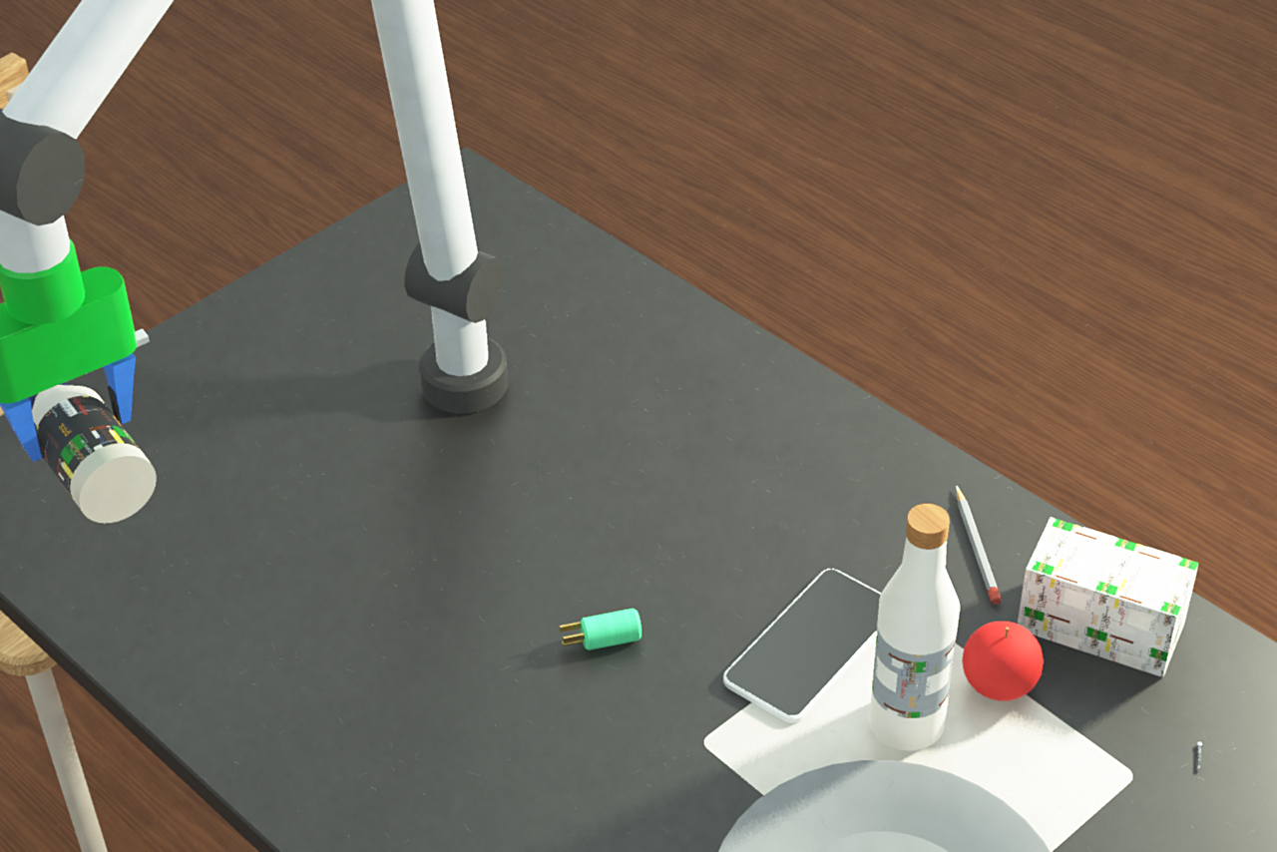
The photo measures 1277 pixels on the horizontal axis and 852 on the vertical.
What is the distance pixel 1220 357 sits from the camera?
10.985 ft

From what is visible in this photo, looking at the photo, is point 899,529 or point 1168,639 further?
point 899,529

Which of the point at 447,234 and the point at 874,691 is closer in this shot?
the point at 874,691

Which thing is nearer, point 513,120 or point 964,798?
point 964,798

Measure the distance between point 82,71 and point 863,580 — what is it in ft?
2.617

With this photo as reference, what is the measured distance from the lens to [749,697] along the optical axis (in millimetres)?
1750

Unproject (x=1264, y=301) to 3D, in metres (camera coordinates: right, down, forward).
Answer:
(0.989, -0.196, 3.443)

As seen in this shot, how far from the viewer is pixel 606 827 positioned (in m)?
1.667

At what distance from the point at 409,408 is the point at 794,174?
1.805m

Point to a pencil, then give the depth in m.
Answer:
[978,549], 1.861 m

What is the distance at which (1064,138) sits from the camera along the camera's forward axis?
12.363 ft

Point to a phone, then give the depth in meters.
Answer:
[807,646], 1.784 meters

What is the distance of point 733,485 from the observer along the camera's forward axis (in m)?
1.934

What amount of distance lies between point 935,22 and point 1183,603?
2.469 metres

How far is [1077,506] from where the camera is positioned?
3.121 metres

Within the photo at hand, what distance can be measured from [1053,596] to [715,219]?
6.326 ft

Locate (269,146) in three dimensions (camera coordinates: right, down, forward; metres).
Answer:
(-0.641, -0.486, 3.788)

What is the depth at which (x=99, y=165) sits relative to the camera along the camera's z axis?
3755 mm

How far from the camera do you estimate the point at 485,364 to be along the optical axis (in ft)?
6.571
